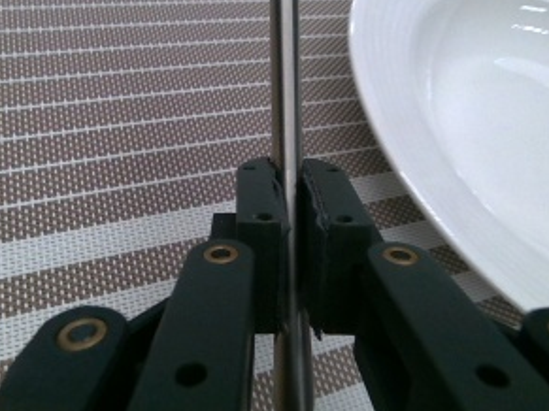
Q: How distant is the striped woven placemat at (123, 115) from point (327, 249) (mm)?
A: roughly 105 mm
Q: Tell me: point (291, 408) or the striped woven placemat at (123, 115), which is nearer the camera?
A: point (291, 408)
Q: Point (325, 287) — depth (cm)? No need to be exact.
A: roughly 8 cm
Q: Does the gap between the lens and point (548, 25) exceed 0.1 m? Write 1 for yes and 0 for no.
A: 1
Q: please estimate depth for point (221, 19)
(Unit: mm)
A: roughly 183 mm
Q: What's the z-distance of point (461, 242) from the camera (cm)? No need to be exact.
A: roughly 11 cm
